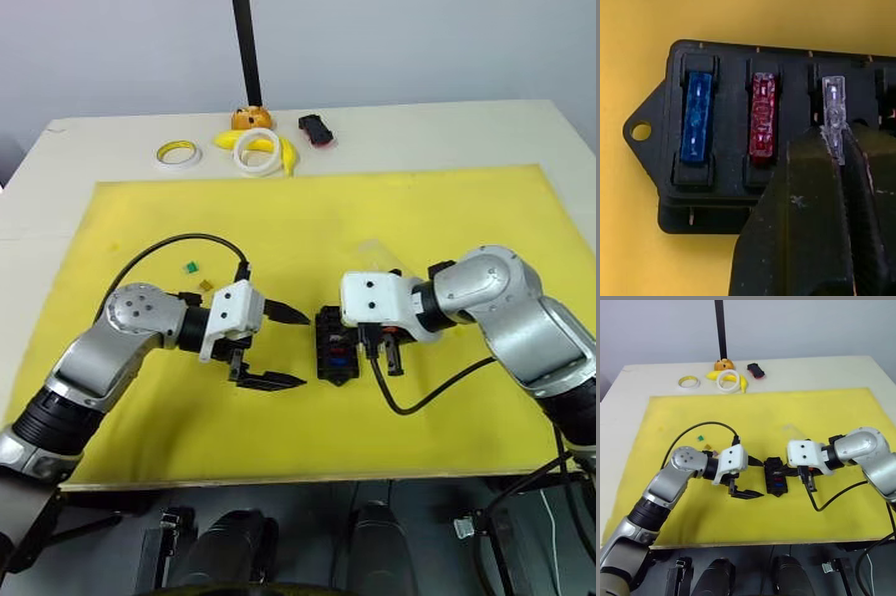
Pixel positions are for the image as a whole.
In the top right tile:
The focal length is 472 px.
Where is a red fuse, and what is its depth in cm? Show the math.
Location: (763, 116)
Endpoints: (761, 163), (765, 73)
Size in the image = sqrt((765 - 761)^2 + (163 - 73)^2) = 90 px
Real size: about 2.1 cm
Depth = focal length * real size / size in the image = 472 * 2.1 / 90 = 11.0 cm
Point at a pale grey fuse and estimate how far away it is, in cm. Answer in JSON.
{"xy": [833, 102], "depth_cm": 10.9}
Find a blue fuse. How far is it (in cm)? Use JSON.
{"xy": [696, 124], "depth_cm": 10.7}
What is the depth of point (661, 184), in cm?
10.5
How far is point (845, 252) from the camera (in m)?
0.061
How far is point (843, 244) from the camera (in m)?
0.062
